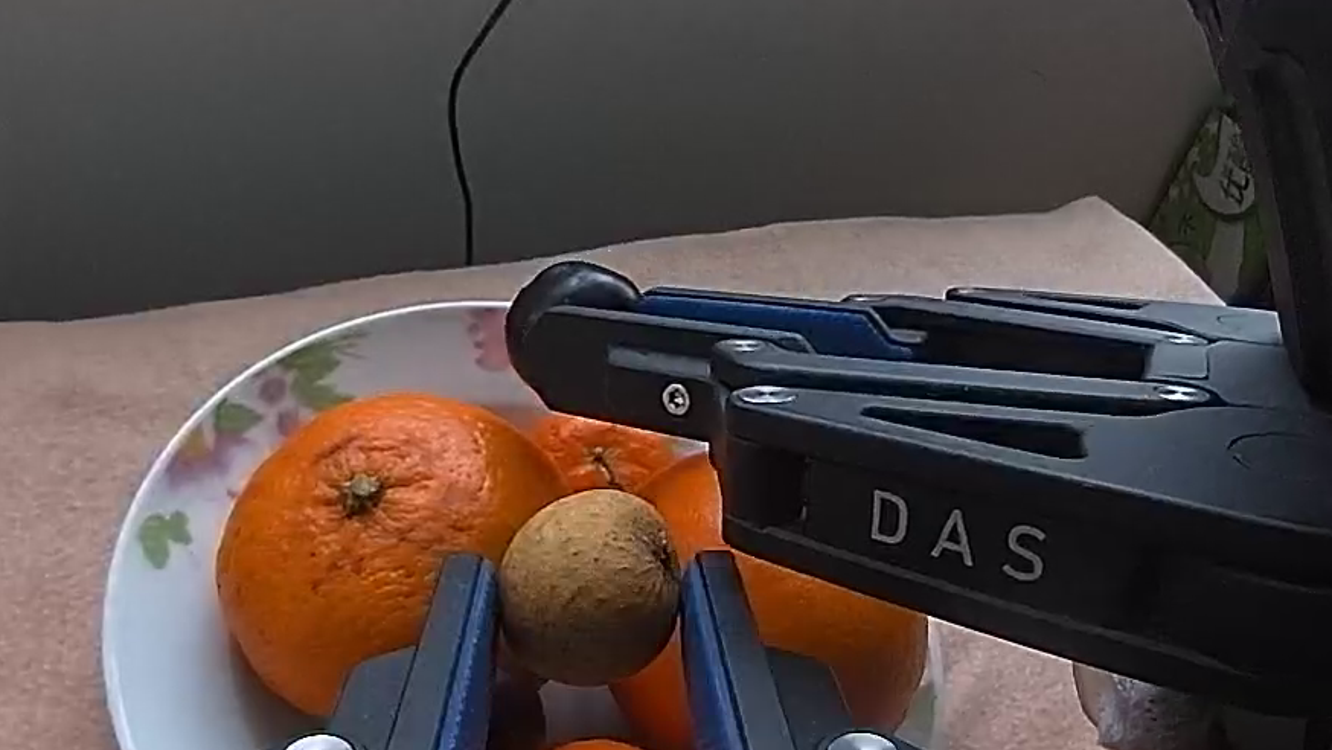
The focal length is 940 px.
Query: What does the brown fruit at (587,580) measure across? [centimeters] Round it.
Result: 2
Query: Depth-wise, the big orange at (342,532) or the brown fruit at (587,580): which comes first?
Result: brown fruit
